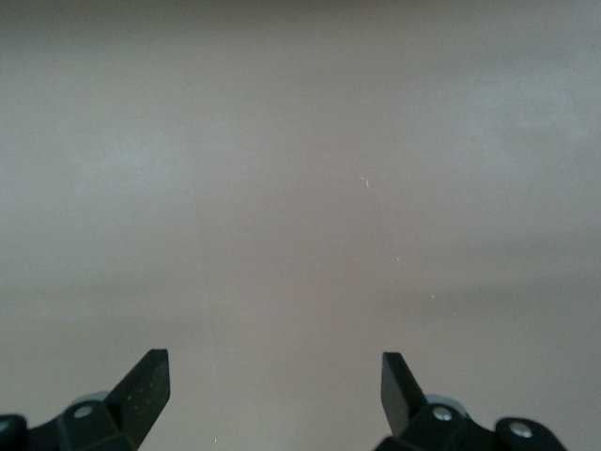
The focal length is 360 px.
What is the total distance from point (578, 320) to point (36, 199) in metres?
0.857

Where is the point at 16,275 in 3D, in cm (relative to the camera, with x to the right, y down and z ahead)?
(-46.8, 8.0, 58.7)

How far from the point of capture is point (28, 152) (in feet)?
1.849

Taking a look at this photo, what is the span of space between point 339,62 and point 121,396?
1.676 ft

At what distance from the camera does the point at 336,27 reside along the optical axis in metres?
0.515

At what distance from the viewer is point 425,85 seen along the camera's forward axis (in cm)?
51.6

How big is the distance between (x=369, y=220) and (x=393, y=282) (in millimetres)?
102

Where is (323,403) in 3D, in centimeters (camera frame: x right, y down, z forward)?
(3.3, 28.2, 57.8)

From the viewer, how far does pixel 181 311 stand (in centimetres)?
57.6

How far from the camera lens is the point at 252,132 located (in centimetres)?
53.8

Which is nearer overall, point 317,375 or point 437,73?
point 437,73

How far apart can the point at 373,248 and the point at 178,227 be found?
299 millimetres

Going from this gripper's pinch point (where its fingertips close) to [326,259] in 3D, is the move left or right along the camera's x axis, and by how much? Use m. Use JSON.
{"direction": "right", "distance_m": 0.046}

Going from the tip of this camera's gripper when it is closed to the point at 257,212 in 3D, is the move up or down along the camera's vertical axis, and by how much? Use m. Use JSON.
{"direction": "up", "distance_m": 0.081}

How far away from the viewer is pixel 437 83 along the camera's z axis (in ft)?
1.689

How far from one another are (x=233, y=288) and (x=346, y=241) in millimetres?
190

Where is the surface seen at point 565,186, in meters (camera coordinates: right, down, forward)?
(0.379, -0.058, 0.519)

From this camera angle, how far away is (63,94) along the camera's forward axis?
0.550 m

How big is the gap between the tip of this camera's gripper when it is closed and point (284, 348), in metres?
0.429

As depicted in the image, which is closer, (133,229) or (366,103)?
(366,103)

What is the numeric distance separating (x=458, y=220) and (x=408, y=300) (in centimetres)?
14.0

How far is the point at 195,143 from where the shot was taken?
54.6 centimetres

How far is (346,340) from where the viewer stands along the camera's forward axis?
564mm

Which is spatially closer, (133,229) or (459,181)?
(459,181)

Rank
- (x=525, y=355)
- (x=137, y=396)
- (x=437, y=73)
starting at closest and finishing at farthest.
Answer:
1. (x=137, y=396)
2. (x=437, y=73)
3. (x=525, y=355)

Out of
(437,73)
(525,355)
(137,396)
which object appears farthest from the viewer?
(525,355)

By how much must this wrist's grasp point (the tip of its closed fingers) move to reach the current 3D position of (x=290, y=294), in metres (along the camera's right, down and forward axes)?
(-0.008, 0.045, 0.398)
